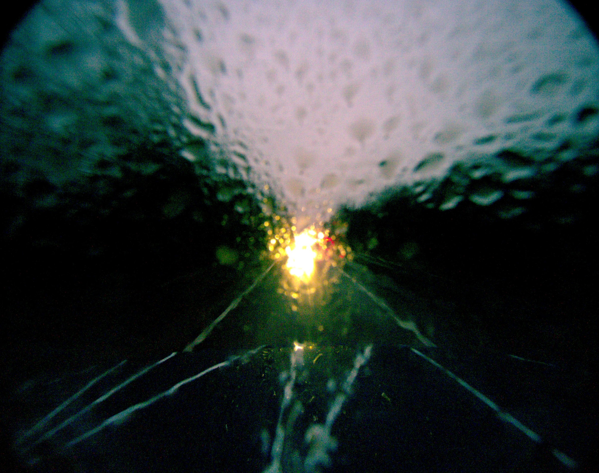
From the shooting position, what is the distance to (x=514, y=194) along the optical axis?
54.9ft

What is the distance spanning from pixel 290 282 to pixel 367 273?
141 inches

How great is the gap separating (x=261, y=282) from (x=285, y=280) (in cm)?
92

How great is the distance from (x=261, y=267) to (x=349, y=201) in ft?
164

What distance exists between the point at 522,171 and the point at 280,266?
19586mm

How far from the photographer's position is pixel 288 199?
61001 mm

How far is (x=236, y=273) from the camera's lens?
10971 millimetres

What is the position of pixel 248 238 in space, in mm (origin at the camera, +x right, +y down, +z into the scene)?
(-8899, -142, 36099)

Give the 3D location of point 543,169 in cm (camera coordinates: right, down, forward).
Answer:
(2119, -603, 1833)

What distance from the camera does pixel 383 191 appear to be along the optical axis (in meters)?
37.2

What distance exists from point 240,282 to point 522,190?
2248cm

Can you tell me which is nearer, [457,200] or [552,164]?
[552,164]

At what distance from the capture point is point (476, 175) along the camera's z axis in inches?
723

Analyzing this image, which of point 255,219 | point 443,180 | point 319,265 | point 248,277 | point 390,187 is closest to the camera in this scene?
point 248,277

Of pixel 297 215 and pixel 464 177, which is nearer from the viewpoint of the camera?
pixel 464 177

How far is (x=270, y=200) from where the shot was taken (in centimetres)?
5928

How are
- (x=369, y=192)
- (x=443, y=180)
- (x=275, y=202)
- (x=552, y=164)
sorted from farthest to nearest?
(x=275, y=202) > (x=369, y=192) > (x=443, y=180) > (x=552, y=164)

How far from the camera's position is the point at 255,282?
7892 mm

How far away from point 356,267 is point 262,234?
43331 millimetres

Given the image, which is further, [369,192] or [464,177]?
[369,192]

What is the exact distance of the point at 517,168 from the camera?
1801 cm

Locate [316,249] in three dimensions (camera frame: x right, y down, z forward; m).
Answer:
(1.83, 1.27, 24.56)

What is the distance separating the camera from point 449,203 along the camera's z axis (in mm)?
22217
